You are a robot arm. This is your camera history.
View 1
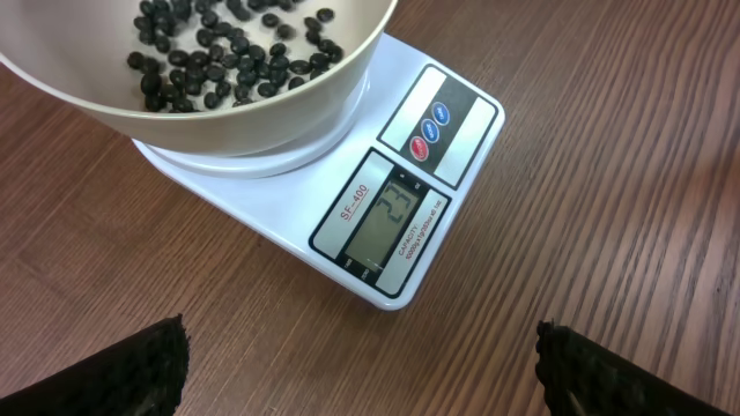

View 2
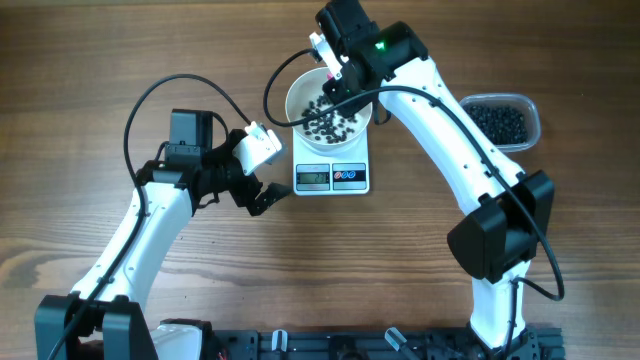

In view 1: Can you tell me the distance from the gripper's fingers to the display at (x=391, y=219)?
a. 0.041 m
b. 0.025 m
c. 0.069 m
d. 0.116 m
d. 0.116 m
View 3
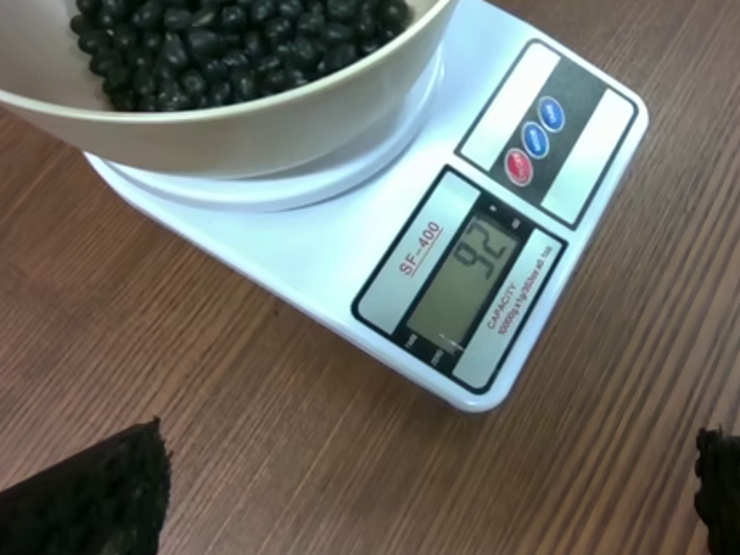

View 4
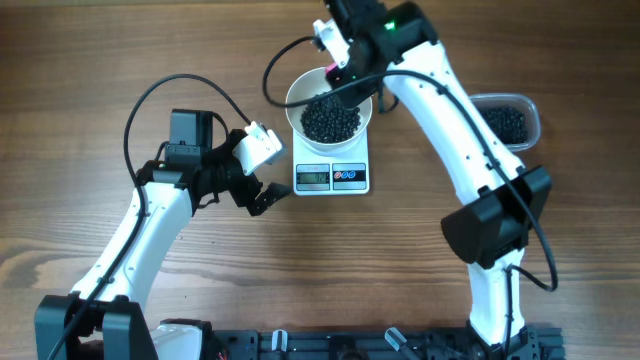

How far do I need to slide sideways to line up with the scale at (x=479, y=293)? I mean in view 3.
0.013 m to the right
